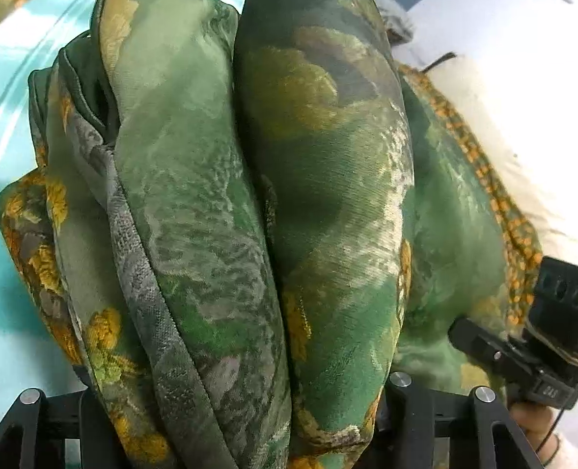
I want to know how far the spot at pixel <465, 47> is from the camera.
165.1 centimetres.
Estimate the distance from the camera to the spot at pixel <74, 63>.
5.6 centimetres.
Out of the spot at pixel <368, 308> and the spot at pixel <27, 359>, which one is the farther away?
The spot at pixel <27, 359>.
I'd like to know the distance between the spot at pixel <74, 63> and the spot at pixel <82, 13>.
31.1 centimetres.
